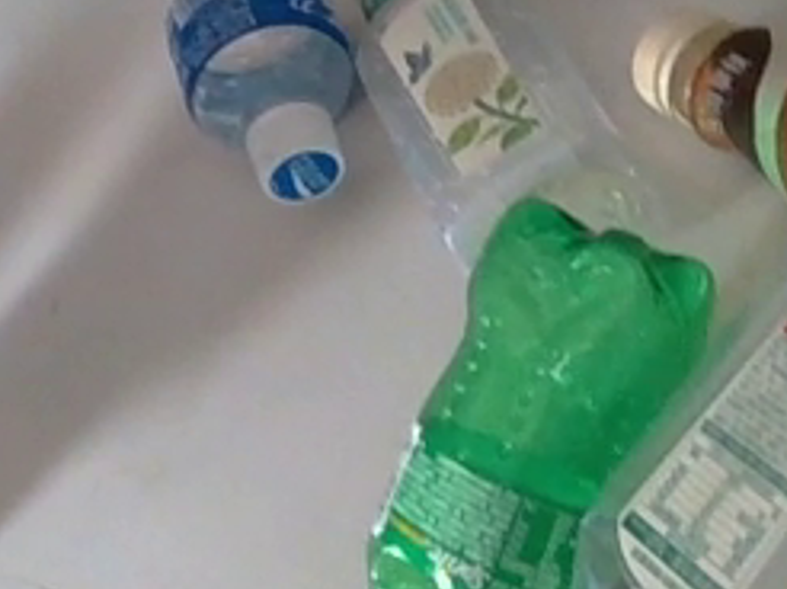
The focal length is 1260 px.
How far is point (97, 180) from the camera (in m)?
0.552
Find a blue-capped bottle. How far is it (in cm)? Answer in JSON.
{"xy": [260, 49], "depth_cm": 44.0}
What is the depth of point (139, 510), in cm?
45.0
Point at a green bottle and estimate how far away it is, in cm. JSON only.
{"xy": [587, 321], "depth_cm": 31.0}
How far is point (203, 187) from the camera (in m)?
0.507
